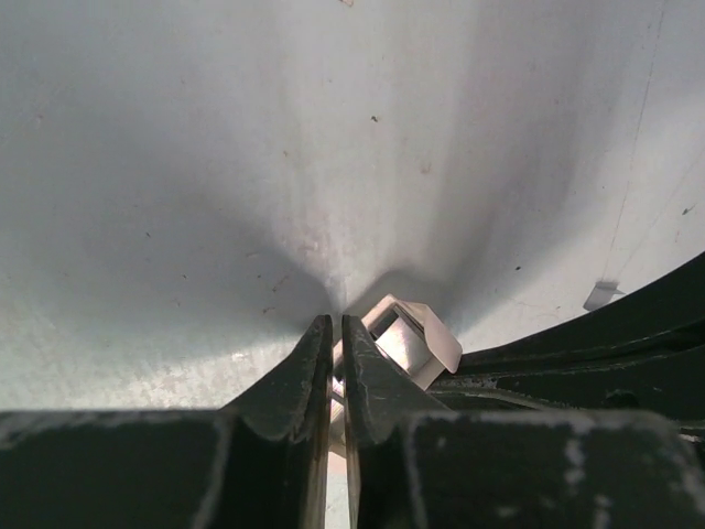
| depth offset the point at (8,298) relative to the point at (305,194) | -2.8 cm |
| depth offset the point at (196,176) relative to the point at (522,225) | -7.9 cm |
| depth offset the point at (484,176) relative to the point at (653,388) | 3.9 cm |
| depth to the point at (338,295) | 14.9 cm |
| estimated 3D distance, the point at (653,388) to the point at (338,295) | 8.8 cm |
